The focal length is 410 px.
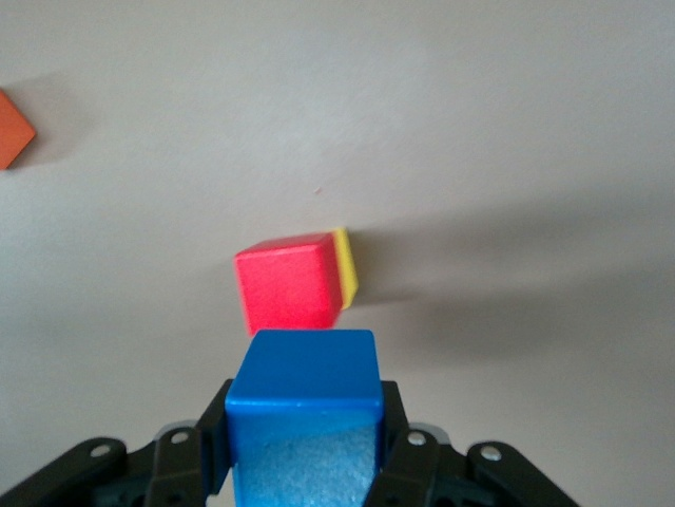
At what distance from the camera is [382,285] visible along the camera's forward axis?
1.022 ft

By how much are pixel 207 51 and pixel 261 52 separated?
0.04m

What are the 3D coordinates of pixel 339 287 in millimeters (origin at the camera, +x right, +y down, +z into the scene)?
(-1, 19, 244)

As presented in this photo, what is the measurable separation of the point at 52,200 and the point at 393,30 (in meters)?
0.31

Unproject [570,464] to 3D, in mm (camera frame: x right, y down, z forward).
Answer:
(179, 163, 315)

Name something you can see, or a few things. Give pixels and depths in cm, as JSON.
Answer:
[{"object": "blue block", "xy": [304, 396], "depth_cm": 12.3}]

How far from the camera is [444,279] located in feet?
0.99

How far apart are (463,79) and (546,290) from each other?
0.16m

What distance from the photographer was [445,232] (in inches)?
11.66

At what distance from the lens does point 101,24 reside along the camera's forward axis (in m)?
0.31

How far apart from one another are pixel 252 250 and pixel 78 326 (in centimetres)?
24.5

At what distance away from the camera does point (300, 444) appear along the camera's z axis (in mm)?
123

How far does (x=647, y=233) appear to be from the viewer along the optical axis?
27.5 centimetres

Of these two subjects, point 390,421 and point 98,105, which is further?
point 98,105

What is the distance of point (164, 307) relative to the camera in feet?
1.14

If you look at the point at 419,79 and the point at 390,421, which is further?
the point at 419,79

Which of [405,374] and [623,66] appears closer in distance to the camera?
[623,66]

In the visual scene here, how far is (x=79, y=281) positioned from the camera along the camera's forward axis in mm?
355
